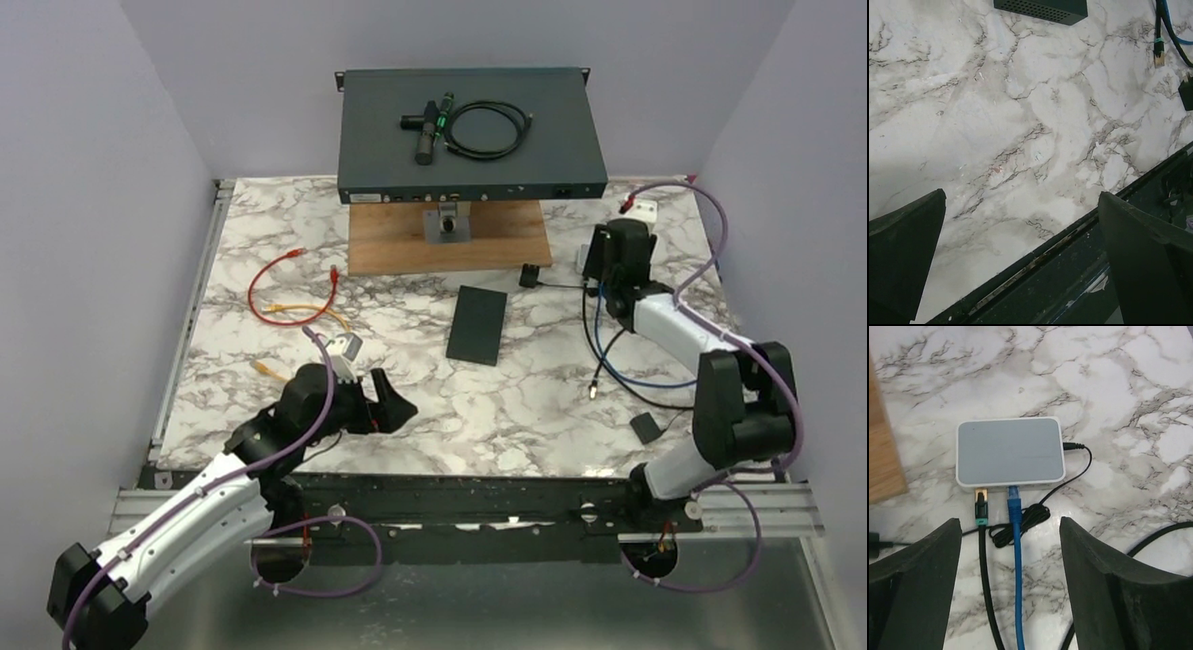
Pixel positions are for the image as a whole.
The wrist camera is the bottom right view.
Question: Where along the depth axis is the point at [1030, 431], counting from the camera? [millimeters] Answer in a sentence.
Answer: The point at [1030, 431] has a depth from the camera of 265 mm.

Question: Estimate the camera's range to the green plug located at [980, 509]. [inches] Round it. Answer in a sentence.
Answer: In this image, the depth of the green plug located at [980, 509] is roughly 10 in.

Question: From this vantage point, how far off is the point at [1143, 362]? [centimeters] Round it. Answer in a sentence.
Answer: The point at [1143, 362] has a depth from the camera of 32 cm.

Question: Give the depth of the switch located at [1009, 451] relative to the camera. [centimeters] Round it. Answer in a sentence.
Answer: The distance between the lens and the switch located at [1009, 451] is 26 cm.

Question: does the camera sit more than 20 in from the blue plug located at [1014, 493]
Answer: No.

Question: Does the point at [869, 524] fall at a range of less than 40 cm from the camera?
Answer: Yes.

